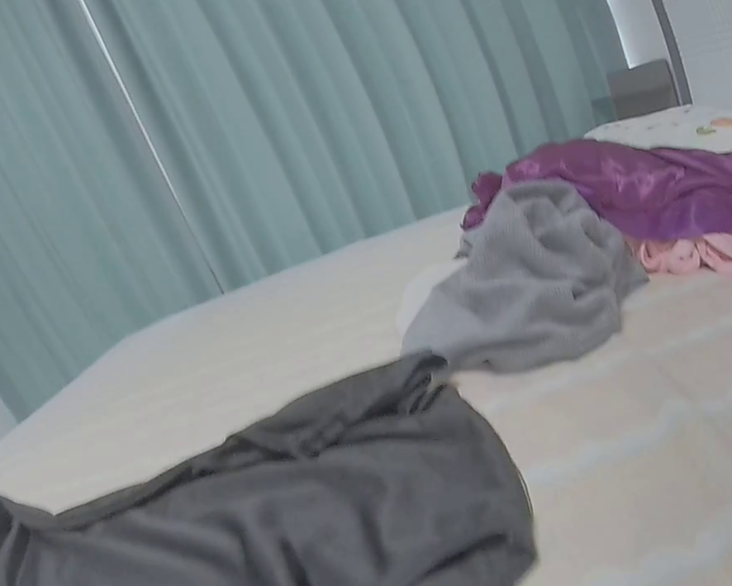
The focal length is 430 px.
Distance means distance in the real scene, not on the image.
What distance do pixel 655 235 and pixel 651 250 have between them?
0.015 m

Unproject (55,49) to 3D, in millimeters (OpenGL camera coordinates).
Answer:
(-1157, 1078, -1406)

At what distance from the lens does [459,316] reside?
34.6 cm

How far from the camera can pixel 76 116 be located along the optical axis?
58.44 inches

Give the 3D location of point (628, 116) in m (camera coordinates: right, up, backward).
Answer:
(0.902, 0.637, -1.408)

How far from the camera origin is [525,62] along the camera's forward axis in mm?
1467

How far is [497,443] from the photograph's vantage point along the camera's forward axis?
234 mm

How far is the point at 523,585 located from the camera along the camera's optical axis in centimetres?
15.2

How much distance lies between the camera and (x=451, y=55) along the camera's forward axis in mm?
1439

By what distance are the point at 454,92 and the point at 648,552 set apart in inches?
60.99

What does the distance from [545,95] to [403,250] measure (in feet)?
3.364

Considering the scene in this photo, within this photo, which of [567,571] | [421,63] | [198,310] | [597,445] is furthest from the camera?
[421,63]

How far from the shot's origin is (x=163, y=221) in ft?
5.271

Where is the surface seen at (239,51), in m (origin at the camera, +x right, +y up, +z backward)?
(-0.402, 0.868, -1.434)

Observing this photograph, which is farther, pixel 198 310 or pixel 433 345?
pixel 198 310

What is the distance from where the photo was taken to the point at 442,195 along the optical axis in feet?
5.137

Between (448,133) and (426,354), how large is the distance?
1355 millimetres

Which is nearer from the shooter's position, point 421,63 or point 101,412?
point 101,412

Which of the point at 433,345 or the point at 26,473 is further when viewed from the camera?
the point at 26,473

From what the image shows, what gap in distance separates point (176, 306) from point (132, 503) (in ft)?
5.057

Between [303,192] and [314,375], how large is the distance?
123.4cm

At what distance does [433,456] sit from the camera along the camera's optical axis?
0.806ft

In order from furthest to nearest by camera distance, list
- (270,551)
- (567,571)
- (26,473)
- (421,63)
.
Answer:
(421,63) → (26,473) → (270,551) → (567,571)
